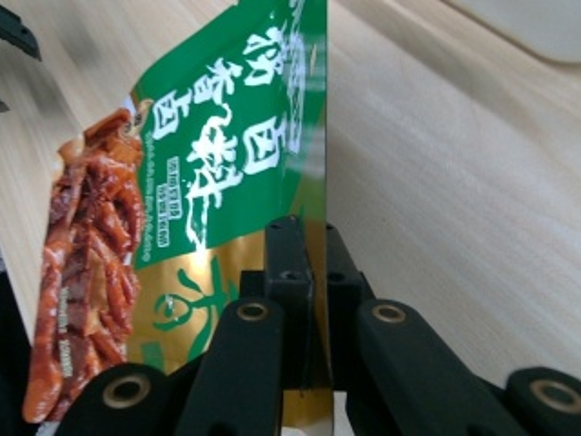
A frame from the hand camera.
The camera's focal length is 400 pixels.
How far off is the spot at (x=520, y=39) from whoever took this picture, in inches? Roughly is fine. approximately 7 inches
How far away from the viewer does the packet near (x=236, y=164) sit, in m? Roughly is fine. approximately 0.17 metres
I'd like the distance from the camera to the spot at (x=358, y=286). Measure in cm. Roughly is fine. approximately 8 centimetres
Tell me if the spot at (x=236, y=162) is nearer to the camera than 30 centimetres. yep
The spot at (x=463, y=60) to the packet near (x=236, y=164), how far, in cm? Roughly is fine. approximately 11 centimetres
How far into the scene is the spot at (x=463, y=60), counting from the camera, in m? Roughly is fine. approximately 0.19 metres
